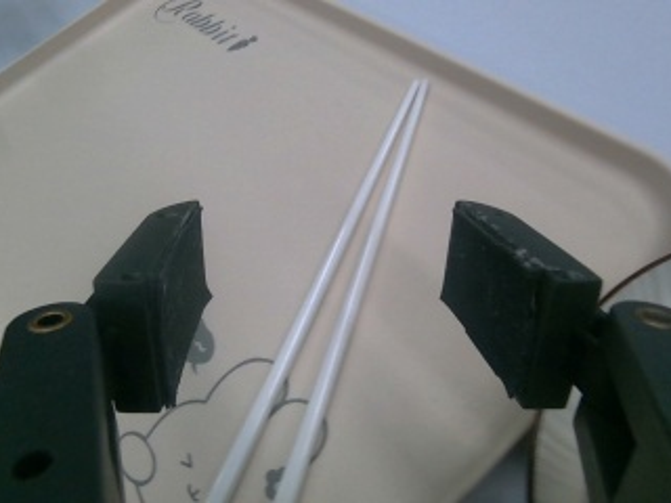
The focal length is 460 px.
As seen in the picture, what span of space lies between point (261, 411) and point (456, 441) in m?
0.07

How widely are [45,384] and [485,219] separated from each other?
0.09 metres

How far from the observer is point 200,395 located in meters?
0.17

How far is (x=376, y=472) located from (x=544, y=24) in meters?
0.23

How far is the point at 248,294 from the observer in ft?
0.62

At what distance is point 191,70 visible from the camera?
0.922ft

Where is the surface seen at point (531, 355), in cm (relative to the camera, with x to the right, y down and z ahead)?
(3.5, 1.9, 8.5)

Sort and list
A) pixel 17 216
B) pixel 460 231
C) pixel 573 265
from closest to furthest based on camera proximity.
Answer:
pixel 573 265
pixel 460 231
pixel 17 216

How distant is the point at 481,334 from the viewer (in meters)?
0.10

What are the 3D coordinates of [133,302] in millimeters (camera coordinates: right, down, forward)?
(-34, 9, 73)

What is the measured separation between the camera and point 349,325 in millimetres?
173

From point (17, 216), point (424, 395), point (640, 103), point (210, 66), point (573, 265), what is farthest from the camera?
point (210, 66)

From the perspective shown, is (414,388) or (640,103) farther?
(640,103)

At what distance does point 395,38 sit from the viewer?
248 millimetres

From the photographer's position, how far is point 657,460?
0.06 m

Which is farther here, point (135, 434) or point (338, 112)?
point (338, 112)

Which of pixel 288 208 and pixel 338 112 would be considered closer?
pixel 288 208

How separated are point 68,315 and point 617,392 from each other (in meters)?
0.09

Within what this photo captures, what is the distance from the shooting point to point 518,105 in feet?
0.69

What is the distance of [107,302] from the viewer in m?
0.07

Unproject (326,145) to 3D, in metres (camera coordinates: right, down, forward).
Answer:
(-0.005, -0.052, 0.225)

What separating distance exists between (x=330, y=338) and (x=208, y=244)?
0.08 meters

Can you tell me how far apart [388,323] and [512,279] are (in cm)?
8.7
